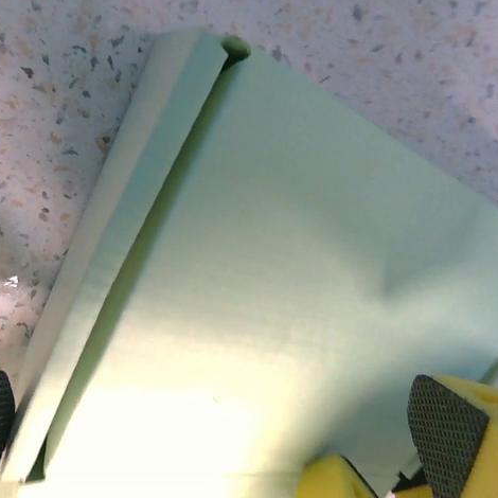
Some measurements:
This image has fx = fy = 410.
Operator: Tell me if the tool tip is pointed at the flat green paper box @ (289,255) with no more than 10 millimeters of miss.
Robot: no
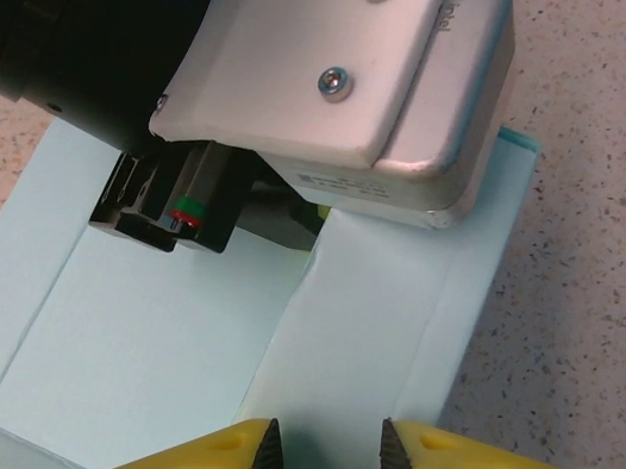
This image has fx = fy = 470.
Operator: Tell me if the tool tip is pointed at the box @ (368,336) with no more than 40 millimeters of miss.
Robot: yes
